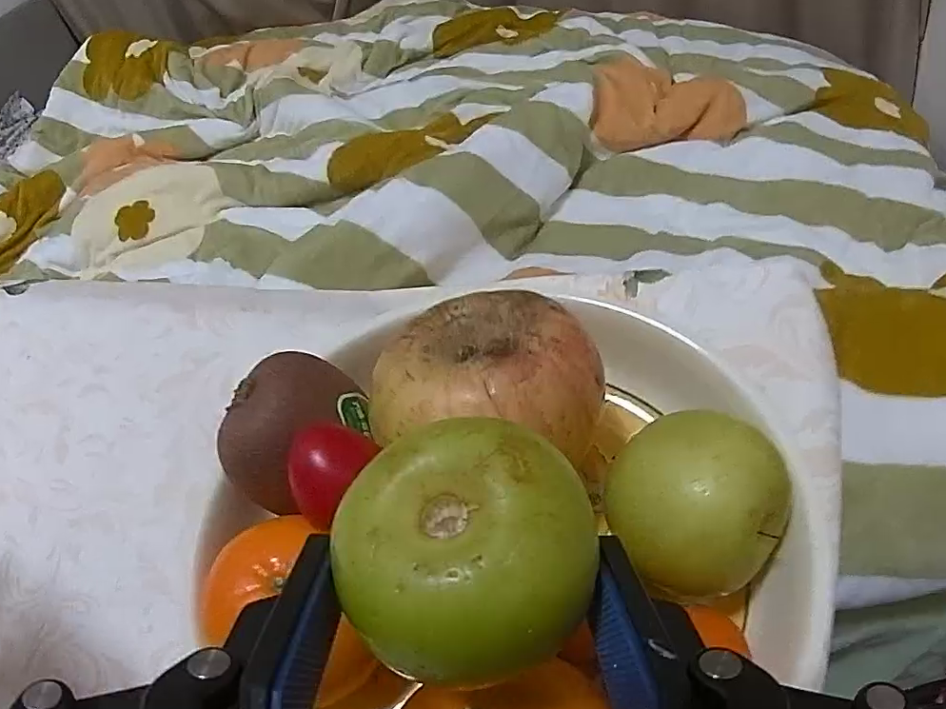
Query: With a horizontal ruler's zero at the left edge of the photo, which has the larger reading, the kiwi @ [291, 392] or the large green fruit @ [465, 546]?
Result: The large green fruit
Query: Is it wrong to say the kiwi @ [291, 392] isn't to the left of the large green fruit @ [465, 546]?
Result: Yes
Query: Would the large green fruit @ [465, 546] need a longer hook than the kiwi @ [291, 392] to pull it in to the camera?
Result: No
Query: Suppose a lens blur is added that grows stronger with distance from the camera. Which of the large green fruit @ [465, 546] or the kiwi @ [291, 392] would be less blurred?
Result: The large green fruit
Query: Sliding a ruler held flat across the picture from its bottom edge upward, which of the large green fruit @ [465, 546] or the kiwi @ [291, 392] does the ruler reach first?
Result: The large green fruit
